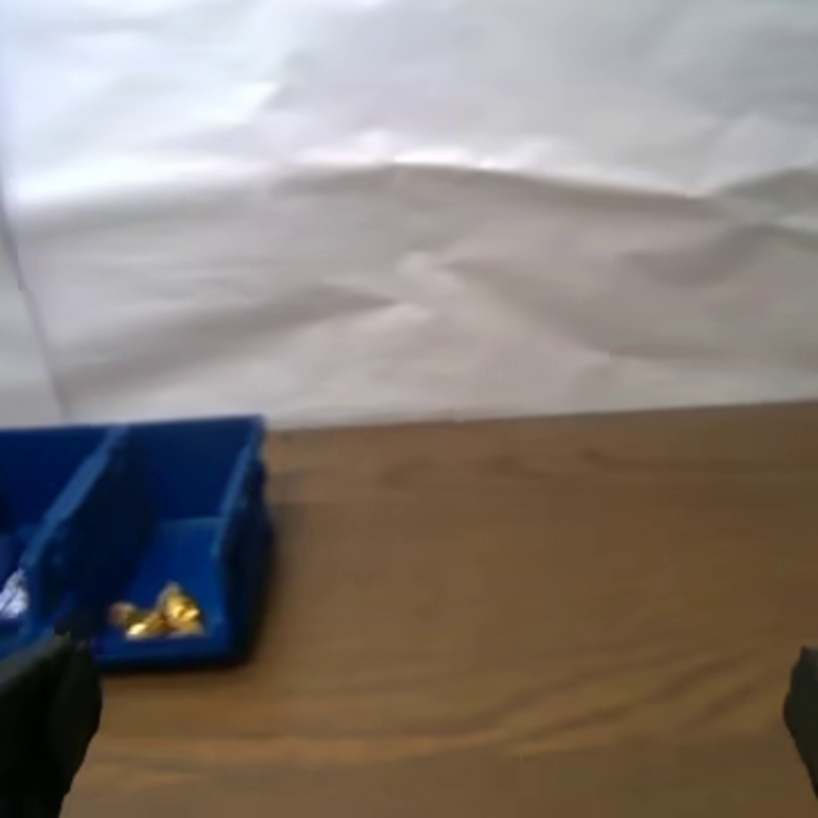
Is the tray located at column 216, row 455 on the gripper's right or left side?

Confirmed: left.

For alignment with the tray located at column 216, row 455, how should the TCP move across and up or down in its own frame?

It's 16.9cm left and 19.6cm down.

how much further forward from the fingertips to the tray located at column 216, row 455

The tray located at column 216, row 455: 36.6cm.

